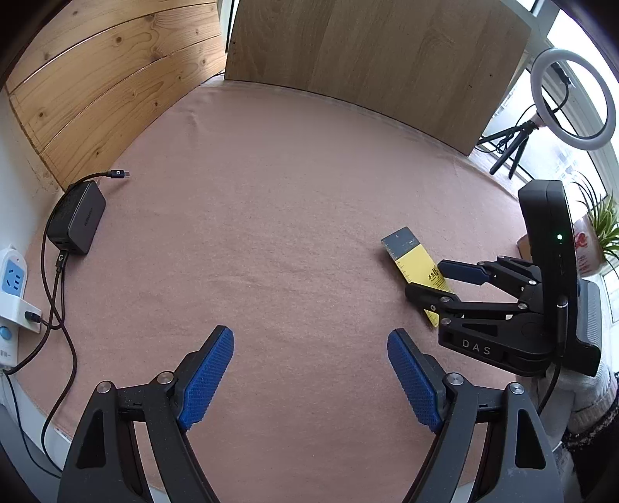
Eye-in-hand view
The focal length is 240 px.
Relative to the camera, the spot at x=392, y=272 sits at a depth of 8.9 in.
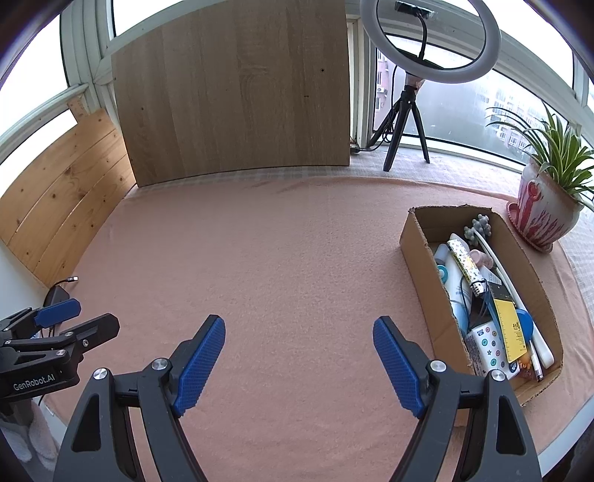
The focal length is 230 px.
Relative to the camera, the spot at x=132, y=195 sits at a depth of 17.3 in.
